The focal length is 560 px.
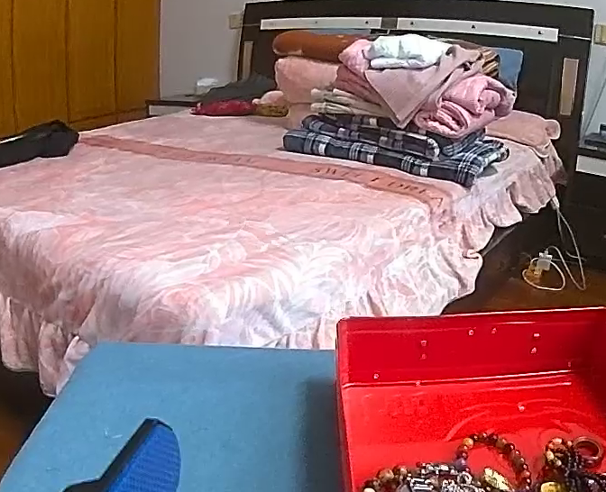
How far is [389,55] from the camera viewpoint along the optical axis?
4.557 feet

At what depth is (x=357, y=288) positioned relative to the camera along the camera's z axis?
97.6cm

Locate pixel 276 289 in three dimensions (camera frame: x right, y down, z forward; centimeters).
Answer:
(-3.9, 6.3, 80.7)

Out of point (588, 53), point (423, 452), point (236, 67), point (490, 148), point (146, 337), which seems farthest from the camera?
point (236, 67)

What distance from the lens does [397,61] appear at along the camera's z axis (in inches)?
54.12

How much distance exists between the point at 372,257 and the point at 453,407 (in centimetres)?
60.8

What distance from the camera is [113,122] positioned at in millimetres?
3450

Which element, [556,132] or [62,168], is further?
[556,132]

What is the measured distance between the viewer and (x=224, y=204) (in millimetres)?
1113

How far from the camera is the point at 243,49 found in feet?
10.23

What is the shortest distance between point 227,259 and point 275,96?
69.56 inches

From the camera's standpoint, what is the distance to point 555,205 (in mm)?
1900

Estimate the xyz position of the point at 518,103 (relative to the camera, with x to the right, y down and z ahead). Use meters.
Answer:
(0.907, -0.630, 2.212)

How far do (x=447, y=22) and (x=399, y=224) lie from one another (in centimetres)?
165.4

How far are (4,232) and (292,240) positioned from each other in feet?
2.05

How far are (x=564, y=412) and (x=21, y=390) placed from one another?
55.45 inches

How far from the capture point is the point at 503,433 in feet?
1.27

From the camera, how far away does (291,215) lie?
1062 mm

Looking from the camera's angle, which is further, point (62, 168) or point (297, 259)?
point (62, 168)

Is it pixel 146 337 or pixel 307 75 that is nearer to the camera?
pixel 146 337

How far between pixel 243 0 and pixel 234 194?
2314 mm

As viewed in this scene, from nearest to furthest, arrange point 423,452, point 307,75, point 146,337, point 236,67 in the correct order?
point 423,452 → point 146,337 → point 307,75 → point 236,67

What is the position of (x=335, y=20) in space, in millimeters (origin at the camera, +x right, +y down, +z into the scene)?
(136, -1163, 2697)
